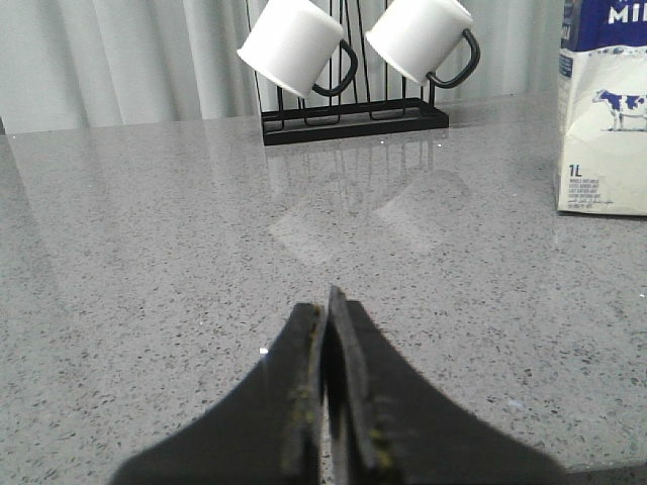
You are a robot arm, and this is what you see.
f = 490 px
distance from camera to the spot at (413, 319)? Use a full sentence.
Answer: The estimated depth of the spot at (413, 319) from the camera is 0.257m.
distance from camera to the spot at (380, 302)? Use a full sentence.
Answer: The estimated depth of the spot at (380, 302) from the camera is 0.272m.
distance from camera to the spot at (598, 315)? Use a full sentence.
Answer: The estimated depth of the spot at (598, 315) from the camera is 0.249m.
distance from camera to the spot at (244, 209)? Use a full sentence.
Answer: The estimated depth of the spot at (244, 209) from the camera is 0.411m.
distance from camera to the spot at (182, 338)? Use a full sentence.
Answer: The estimated depth of the spot at (182, 338) from the camera is 0.256m.
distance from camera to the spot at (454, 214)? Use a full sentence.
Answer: The estimated depth of the spot at (454, 214) from the camera is 0.371m.
